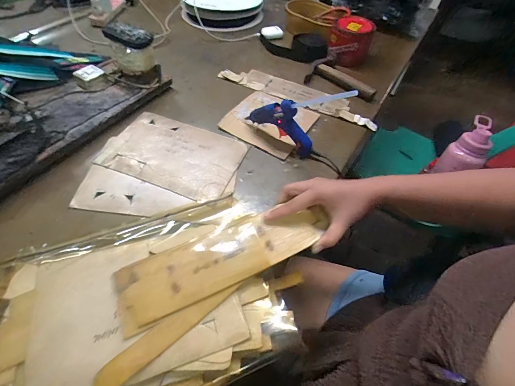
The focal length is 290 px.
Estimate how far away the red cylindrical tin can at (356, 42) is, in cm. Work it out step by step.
Endpoints: (352, 14), (352, 67)
Actual span ≈ 13.6 cm
Span in the image = 67 - 14 = 53 px
Distance = focal length * actual span / span in the image = 290 * 13.6 / 53 = 74.4 cm
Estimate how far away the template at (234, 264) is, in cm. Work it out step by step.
Endpoints: (117, 311), (320, 211)
Actual span ≈ 29.3 cm
Span in the image = sqrt((320 - 117)^2 + (311 - 211)^2) = 226 px
Distance = focal length * actual span / span in the image = 290 * 29.3 / 226 = 37.6 cm
